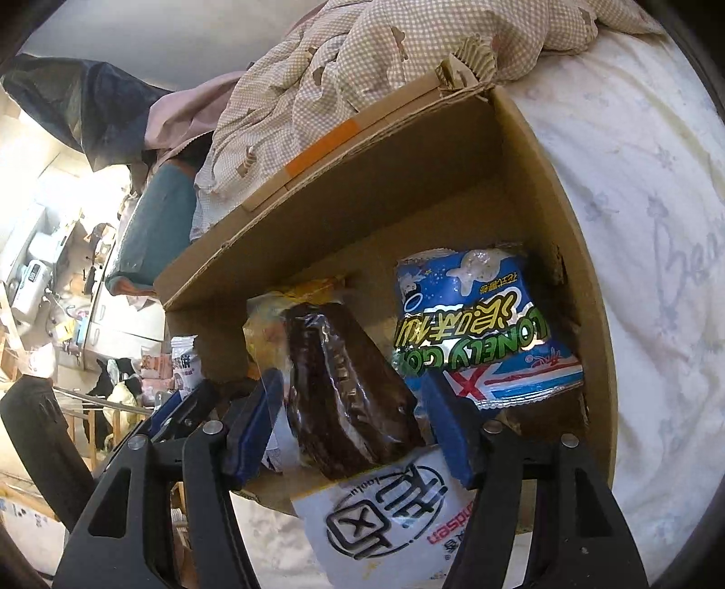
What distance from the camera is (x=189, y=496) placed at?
4.6cm

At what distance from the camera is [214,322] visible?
0.248 metres

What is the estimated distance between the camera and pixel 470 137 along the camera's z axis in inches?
4.06

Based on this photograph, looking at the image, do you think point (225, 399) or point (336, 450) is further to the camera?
point (225, 399)

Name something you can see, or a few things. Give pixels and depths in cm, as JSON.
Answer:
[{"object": "blue Lonely God bag", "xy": [480, 326], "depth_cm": 11.8}, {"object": "box", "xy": [362, 209], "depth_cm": 15.9}]

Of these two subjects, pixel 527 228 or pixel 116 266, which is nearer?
pixel 527 228

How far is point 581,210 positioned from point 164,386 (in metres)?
2.481

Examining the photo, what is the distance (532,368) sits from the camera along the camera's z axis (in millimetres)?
104

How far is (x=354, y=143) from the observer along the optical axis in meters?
0.252

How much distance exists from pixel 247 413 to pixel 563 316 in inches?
5.56

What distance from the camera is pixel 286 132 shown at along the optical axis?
0.435 m

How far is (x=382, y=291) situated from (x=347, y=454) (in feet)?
0.432

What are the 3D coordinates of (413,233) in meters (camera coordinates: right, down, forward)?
(0.044, -0.049, 0.193)

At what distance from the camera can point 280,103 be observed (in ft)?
1.404

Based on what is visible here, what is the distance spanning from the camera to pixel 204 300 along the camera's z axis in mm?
220

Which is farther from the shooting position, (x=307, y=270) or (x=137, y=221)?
(x=137, y=221)

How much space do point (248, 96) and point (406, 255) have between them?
54.7 centimetres

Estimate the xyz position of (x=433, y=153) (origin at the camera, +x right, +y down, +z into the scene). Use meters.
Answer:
(0.039, -0.069, 0.114)
